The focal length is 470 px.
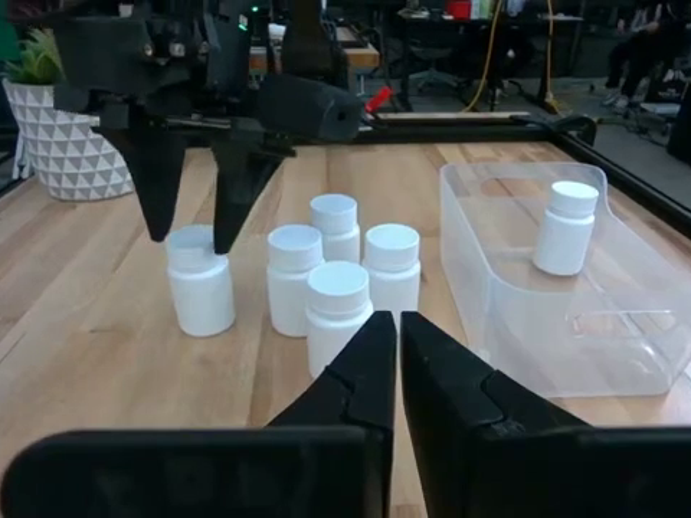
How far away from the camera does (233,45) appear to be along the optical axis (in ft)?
0.883

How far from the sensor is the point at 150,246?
44.8cm

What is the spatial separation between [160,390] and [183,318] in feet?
0.182

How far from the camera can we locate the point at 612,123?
4.151 meters

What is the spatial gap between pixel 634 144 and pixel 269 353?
13.799ft

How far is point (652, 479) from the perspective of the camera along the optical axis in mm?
36

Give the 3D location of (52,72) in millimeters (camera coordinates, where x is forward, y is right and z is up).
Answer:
(486, -299, 191)

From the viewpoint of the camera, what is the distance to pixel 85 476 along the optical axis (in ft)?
0.122

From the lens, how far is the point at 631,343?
252 mm

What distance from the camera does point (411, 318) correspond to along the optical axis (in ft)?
0.329

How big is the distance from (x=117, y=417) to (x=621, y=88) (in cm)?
519.5

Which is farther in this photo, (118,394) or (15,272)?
(15,272)

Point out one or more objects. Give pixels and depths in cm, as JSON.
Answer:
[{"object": "basket", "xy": [652, 346], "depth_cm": 25.4}, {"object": "wooden table", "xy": [78, 331], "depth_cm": 33.9}]

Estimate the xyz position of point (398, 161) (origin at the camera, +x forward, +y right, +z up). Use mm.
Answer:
(663, 75, 138)

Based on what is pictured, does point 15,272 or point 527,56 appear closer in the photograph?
point 15,272

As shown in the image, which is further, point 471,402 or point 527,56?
point 527,56

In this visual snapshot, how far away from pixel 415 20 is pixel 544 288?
14.625ft

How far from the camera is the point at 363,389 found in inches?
2.71
